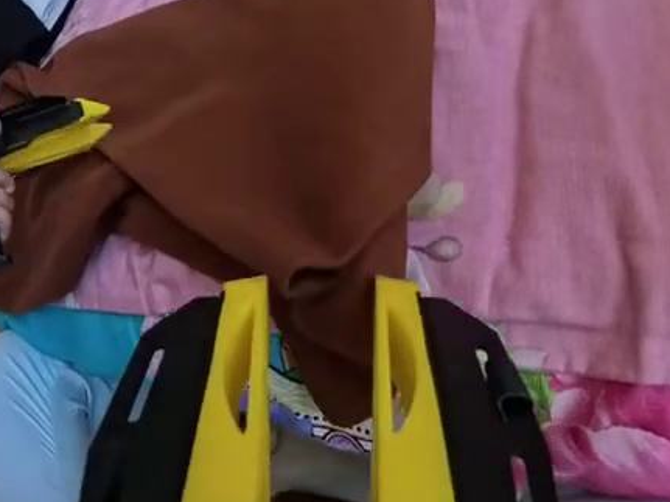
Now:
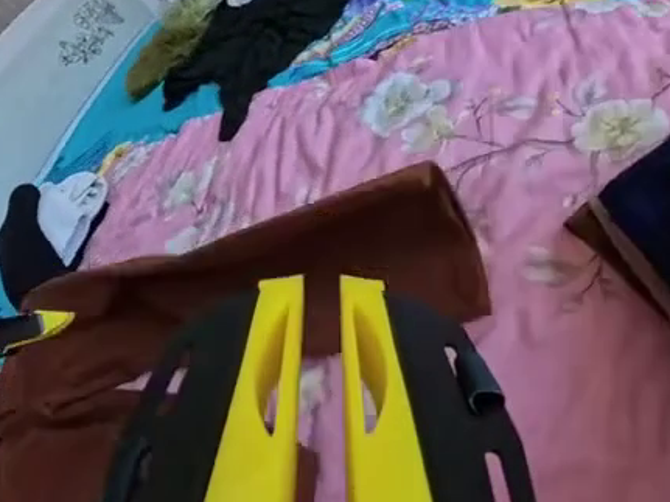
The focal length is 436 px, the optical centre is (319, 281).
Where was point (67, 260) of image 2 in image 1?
[49, 23]
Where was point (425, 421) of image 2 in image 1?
on the gripper
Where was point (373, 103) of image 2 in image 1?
out of view
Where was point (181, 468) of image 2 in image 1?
on the gripper
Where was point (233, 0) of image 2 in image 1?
out of view
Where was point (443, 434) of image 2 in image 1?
on the gripper
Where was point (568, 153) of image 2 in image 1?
out of view
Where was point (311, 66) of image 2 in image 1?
out of view
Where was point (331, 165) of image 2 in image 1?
out of view
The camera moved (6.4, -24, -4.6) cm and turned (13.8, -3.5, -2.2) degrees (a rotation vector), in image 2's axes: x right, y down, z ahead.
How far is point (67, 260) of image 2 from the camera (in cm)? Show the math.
Same point in image 1: (49, 23)
Lens distortion: too large to triangulate
Estimated depth ≈ 70.4 cm
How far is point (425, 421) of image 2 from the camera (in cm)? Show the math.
Same point in image 1: it moves with the camera, so can't triangulate
Estimated depth ≈ 7.7 cm
